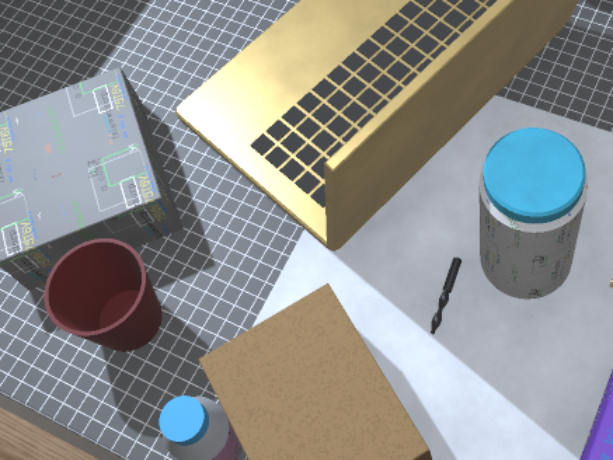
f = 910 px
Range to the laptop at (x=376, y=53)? 81.3 cm
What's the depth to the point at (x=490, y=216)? 60.4 cm
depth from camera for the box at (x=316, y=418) 62.6 cm
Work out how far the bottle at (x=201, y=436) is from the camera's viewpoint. 62.1 cm
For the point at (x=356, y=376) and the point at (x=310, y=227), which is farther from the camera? The point at (x=310, y=227)
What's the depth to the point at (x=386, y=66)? 80.5 cm
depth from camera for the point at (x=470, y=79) 66.7 cm
